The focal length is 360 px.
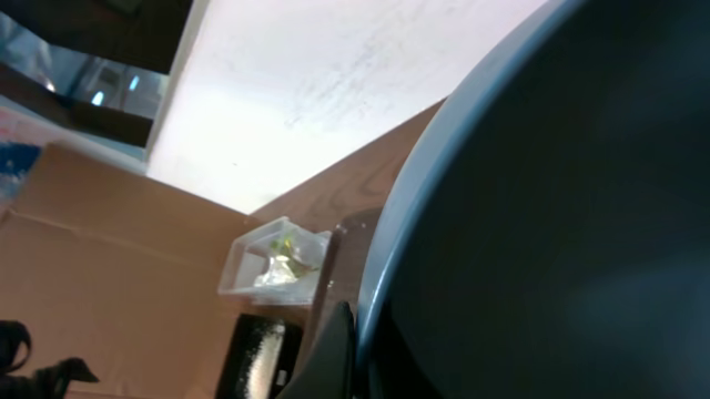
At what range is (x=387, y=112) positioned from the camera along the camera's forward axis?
2.078 ft

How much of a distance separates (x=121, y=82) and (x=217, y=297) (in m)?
0.700

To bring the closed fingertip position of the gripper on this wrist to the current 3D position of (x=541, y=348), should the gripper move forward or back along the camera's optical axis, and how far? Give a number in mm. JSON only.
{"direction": "forward", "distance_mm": 38}

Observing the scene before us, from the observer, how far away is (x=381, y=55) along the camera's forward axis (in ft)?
1.714

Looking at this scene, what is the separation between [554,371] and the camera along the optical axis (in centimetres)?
13.5

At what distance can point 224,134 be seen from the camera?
0.814m

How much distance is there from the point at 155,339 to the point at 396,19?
1.078 meters

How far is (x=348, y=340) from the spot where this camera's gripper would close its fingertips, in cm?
2.3

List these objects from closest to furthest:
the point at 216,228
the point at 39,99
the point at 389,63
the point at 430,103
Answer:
the point at 389,63, the point at 430,103, the point at 39,99, the point at 216,228

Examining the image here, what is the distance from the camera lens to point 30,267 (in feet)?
3.050

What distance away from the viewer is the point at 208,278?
1.171 metres

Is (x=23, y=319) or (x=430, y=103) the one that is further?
(x=23, y=319)

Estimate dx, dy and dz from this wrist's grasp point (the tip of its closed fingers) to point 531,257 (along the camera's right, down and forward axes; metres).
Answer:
(0.062, -0.014, 0.028)

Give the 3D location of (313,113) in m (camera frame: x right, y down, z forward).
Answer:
(-0.072, -0.159, 0.679)

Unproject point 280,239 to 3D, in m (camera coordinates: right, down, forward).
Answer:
(-0.143, 0.084, 0.722)

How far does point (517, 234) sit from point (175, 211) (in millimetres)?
1224

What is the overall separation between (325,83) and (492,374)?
1.780ft

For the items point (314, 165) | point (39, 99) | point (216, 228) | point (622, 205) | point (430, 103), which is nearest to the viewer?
point (622, 205)

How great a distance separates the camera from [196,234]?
118.8cm

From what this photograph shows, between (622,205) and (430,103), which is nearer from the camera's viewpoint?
(622,205)

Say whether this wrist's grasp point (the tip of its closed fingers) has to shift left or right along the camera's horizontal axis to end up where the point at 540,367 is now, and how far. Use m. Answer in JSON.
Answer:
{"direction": "right", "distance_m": 0.071}

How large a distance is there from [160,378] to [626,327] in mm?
1209

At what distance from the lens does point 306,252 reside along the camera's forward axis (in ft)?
2.288

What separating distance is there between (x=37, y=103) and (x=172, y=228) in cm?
48.4

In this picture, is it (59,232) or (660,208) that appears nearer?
(660,208)

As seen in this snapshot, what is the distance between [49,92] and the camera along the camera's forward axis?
0.904m

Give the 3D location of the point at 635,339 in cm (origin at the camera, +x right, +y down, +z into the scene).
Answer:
(10.9, 5.4, 13.7)
